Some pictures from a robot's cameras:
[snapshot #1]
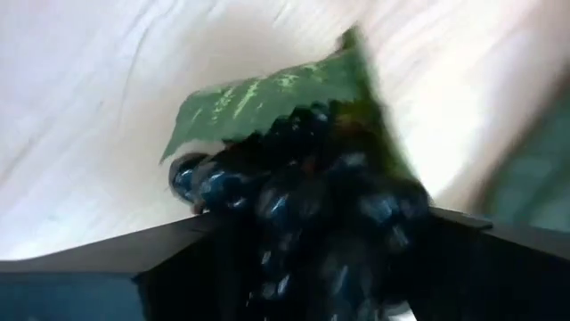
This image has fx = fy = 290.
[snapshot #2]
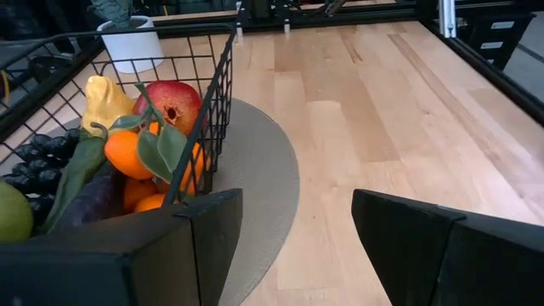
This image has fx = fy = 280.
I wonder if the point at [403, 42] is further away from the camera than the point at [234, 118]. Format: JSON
{"estimate": true}

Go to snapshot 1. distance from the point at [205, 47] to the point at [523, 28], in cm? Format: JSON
{"estimate_cm": 11.4}

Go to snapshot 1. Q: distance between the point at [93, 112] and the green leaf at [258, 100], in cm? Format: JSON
{"estimate_cm": 5.1}

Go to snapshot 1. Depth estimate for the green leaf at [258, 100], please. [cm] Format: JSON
{"estimate_cm": 9.2}

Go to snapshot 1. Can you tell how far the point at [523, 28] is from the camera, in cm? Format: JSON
{"estimate_cm": 10.5}

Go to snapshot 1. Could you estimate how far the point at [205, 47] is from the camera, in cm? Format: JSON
{"estimate_cm": 8.9}

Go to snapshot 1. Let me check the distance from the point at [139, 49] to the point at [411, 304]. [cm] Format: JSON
{"estimate_cm": 10.8}

